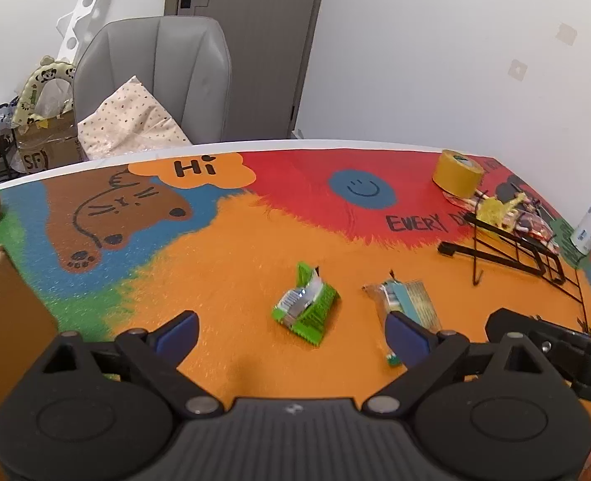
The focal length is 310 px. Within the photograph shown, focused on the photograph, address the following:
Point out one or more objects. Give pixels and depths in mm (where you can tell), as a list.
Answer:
- cardboard box (3,337)
- yellow tape roll (457,172): 428 mm
- grey chair (155,83): 771 mm
- blue label (409,301): 246 mm
- green snack packet (305,305): 221 mm
- black wire rack (516,258)

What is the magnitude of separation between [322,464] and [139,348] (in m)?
0.065

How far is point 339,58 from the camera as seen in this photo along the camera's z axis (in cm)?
139.1

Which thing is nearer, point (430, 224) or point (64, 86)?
point (430, 224)

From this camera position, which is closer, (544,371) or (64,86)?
(544,371)

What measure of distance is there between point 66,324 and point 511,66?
1.042 meters

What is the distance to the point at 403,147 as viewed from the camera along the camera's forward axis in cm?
55.0

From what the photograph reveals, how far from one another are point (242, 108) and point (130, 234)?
1744mm

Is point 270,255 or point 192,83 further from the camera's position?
point 192,83

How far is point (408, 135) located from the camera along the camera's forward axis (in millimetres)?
1071

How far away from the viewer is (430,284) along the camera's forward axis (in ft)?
0.970

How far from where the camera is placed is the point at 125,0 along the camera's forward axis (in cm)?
106.3

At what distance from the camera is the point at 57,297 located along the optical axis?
8.09 inches

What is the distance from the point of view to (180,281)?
0.248 meters

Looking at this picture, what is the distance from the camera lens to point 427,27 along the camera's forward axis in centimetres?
84.1

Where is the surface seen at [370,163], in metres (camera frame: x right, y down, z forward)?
(0.117, -0.120, 0.465)

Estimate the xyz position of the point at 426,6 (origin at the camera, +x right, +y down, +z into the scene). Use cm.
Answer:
(47.4, -84.6, 80.8)

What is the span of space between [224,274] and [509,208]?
399 mm
